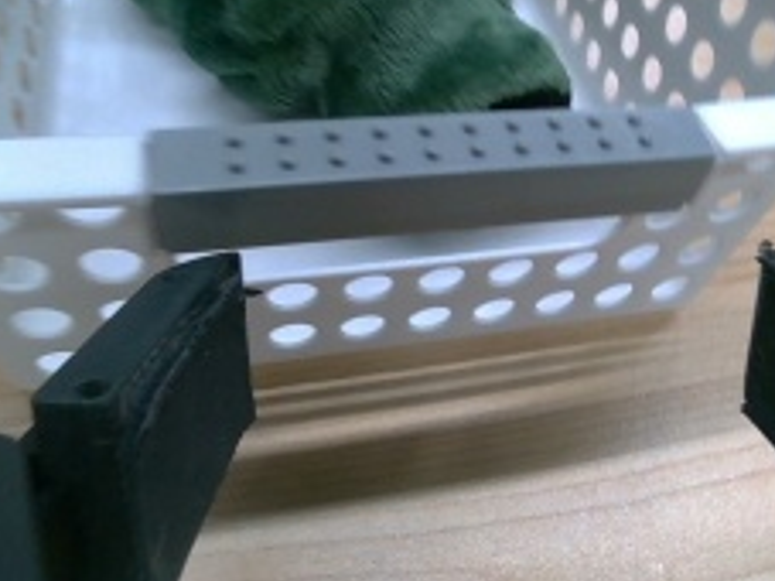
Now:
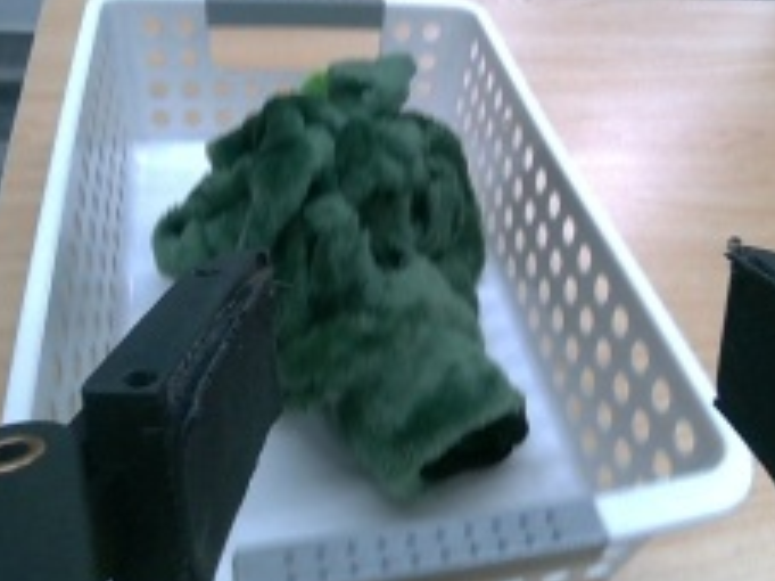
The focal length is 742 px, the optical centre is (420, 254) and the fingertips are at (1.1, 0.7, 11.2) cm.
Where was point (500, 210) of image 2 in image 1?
out of view
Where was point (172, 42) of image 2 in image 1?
out of view
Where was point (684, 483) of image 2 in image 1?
out of view
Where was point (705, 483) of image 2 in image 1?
out of view
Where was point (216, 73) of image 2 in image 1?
out of view
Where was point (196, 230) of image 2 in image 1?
out of view
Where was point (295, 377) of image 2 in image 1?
[264, 26]
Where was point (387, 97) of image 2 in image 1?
out of view
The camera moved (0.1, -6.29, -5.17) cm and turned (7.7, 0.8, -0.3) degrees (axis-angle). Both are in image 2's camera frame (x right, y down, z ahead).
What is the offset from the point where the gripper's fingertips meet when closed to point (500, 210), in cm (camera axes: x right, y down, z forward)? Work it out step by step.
In image 1: out of view, so can't triangulate
Estimated depth ≈ 31.4 cm
Right of the camera = (x - centre x) * depth / focal length = (500 - 420) * 31.4 / 742 = 3.4 cm
Down from the camera = (y - centre y) * depth / focal length = (210 - 254) * 31.4 / 742 = -1.9 cm
Offset = (right, down, depth) - fingertips = (3.4, -1.9, 31.4) - (1.1, 0.7, 11.2) = (2.3, -2.6, 20.2) cm
If I closed now, would that point be between the fingertips? no
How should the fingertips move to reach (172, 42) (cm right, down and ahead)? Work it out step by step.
In image 1: out of view, so can't triangulate
Estimated depth ≈ 32.5 cm
Right of the camera = (x - centre x) * depth / focal length = (172 - 420) * 32.5 / 742 = -10.9 cm
Down from the camera = (y - centre y) * depth / focal length = (42 - 254) * 32.5 / 742 = -9.3 cm
Offset = (right, down, depth) - fingertips = (-10.9, -9.3, 32.5) - (1.1, 0.7, 11.2) = (-12.0, -10.0, 21.3) cm
If I closed now, would that point be between the fingertips? no
